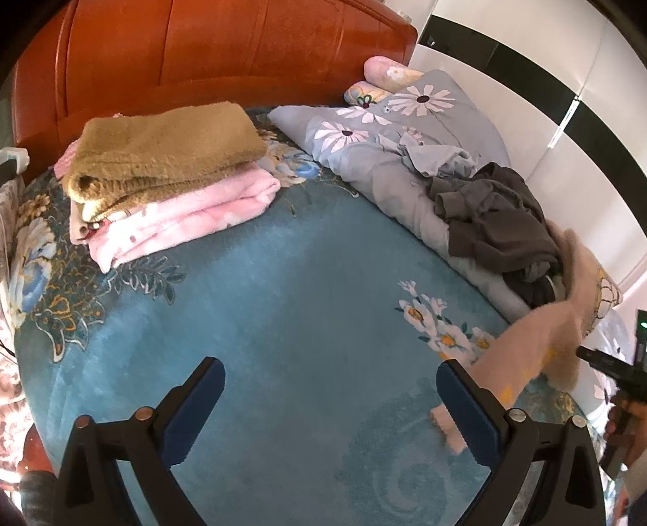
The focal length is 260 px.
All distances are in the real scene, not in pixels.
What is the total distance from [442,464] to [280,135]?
2.433ft

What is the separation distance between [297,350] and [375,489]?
17.4cm

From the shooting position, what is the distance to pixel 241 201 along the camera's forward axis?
355 millimetres

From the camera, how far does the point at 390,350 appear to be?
0.29 meters

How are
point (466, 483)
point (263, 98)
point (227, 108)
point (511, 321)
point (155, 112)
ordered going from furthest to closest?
point (263, 98), point (155, 112), point (511, 321), point (227, 108), point (466, 483)

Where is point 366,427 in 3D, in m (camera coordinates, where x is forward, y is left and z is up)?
(0.222, -0.045, -0.168)

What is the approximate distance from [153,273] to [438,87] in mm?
1052

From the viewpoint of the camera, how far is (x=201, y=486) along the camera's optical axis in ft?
0.45

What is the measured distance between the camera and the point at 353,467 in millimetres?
188

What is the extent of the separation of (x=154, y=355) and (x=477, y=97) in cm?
186.9

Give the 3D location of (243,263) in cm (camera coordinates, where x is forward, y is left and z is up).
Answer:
(31.9, 10.4, 0.1)

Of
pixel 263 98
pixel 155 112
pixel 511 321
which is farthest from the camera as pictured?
pixel 263 98

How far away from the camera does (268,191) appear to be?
377 mm

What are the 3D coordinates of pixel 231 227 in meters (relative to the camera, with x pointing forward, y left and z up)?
(0.355, 0.135, 0.054)

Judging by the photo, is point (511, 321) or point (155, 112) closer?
point (511, 321)

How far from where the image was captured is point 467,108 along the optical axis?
0.74m

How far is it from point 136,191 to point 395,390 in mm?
378

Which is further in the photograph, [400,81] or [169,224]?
[400,81]

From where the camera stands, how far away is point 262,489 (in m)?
0.15

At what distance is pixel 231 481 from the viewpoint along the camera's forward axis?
5.96 inches

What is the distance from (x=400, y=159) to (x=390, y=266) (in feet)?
1.00

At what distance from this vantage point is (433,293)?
386mm

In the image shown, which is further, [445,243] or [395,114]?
[395,114]
